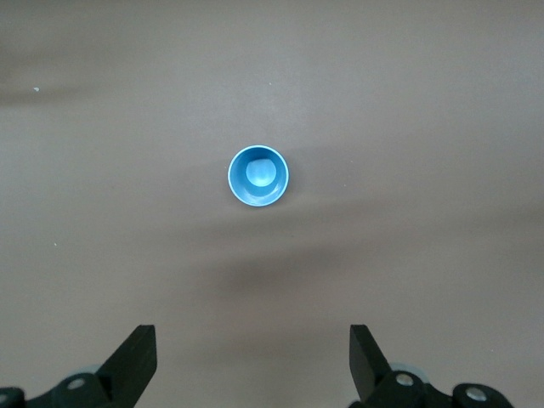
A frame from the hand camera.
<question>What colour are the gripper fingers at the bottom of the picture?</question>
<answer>The gripper fingers are black.</answer>
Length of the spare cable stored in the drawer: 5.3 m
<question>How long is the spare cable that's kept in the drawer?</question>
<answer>The spare cable in the drawer is 5.3 m long.</answer>
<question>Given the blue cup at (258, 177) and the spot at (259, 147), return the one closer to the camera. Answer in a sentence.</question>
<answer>That would be the spot at (259, 147).</answer>
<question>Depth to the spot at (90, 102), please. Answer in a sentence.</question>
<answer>The depth is 0.51 metres.</answer>
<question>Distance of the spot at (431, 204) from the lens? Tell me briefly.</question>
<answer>Estimated at 0.54 metres.</answer>
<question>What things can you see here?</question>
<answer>I can see a small blue cup or bowl, two black gripper fingers and a plain greyish surface with a few tiny specks.</answer>
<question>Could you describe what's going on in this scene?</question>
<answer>A small round, open container sits alone on a plain, smooth surface, seen from above. Two dark gripper fingers reach in from the bottom corners, spread apart and not touching it. Soft shadows fall across the surface.</answer>
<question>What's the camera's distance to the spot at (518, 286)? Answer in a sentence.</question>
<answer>Its depth is about 0.57 metres.</answer>
